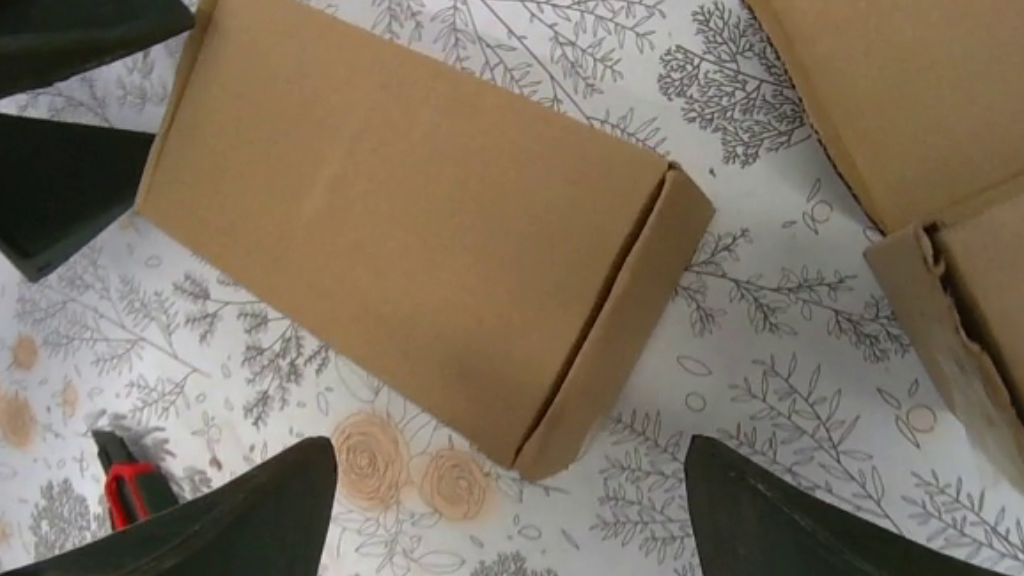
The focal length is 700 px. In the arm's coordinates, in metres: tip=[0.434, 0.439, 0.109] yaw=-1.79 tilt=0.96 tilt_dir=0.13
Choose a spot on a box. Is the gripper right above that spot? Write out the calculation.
Box: pixel (477, 245)
Spot straight below the gripper: (633, 424)
Gap right in the image: about -0.028 m
Gap up in the image: about 0.052 m
Image right, in the arm's axes = (cos(yaw), sin(yaw)) = (cos(-1.79), sin(-1.79)) = (-0.217, -0.976)
Image up, in the arm's axes = (-sin(yaw), cos(yaw)) = (0.976, -0.217)
Move = gap right * image right + gap up * image up = -0.028 * (-0.217, -0.976) + 0.052 * (0.976, -0.217) = (0.057, 0.016) m
Target = tip + move = (0.434, 0.439) + (0.057, 0.016) = (0.491, 0.455) m
Length of the move = sqrt(0.057^2 + 0.016^2) = 0.059 m
Lined up (within 0.02 m)? 0.059 >= 0.02, so no
